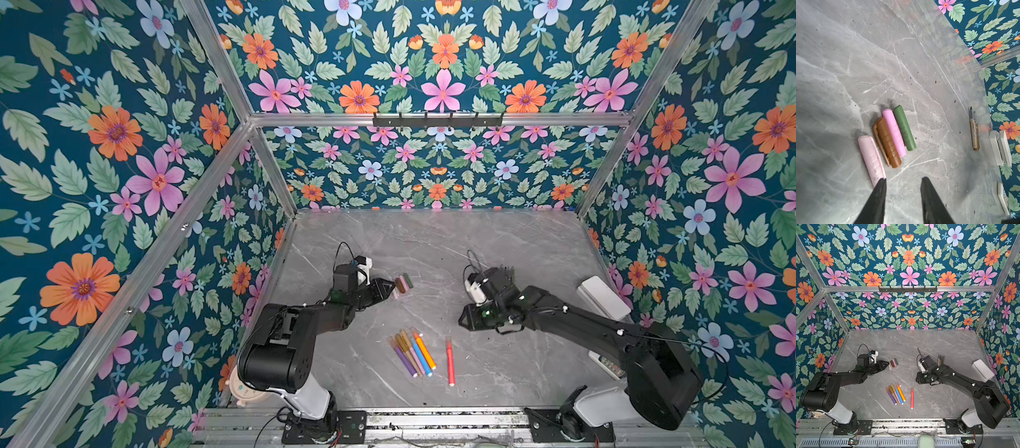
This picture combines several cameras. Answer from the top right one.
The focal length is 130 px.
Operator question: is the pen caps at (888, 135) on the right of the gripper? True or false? False.
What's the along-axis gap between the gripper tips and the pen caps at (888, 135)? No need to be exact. 6 centimetres.
